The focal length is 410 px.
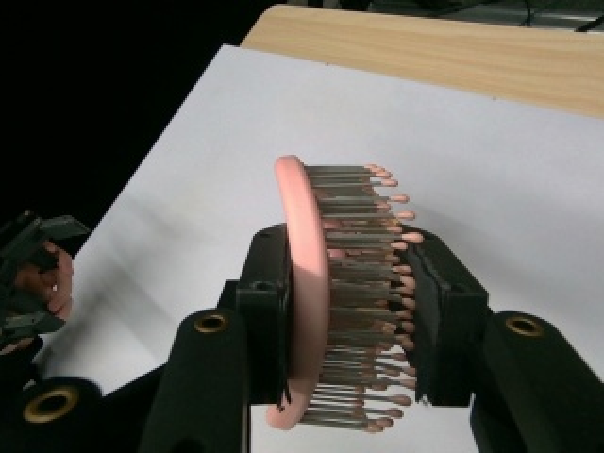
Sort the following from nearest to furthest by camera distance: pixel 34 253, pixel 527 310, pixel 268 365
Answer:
pixel 268 365 → pixel 527 310 → pixel 34 253

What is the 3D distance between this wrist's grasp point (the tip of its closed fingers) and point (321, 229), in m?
0.027

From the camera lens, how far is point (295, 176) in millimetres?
95

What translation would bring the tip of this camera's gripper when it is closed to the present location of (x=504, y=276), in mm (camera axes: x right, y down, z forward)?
(141, 30, 190)

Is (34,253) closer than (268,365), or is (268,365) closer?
(268,365)

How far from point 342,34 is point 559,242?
0.366 m

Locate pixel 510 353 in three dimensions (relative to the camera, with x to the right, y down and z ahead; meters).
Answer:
(0.031, 0.019, 0.061)

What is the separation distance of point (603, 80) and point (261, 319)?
406 millimetres

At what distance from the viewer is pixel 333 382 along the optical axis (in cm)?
9.2

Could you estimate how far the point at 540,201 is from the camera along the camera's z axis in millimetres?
312

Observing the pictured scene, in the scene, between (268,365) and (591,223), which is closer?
(268,365)

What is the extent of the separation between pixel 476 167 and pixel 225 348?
1.090ft

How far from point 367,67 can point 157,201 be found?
0.306 metres

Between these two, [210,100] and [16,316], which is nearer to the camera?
[16,316]

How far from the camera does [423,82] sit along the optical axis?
433 mm

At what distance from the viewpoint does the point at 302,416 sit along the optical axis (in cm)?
9.5

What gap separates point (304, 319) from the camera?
0.268 ft

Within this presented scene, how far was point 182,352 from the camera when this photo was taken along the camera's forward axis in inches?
2.44

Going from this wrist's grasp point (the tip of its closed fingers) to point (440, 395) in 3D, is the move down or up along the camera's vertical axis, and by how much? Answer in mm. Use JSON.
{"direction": "down", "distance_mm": 26}

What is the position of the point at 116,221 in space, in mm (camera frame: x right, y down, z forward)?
(-249, -6, 548)

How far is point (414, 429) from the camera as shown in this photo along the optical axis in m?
0.291

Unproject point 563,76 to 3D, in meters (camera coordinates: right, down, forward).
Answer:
(0.234, -0.135, 0.365)

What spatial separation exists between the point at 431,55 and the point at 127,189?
422 millimetres

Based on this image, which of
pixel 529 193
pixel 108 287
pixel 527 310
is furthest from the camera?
pixel 108 287

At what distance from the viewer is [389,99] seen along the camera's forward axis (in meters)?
0.417

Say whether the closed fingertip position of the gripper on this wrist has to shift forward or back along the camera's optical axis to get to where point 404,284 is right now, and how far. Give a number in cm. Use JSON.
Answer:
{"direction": "back", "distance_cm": 2.1}

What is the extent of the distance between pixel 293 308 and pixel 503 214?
0.288 m
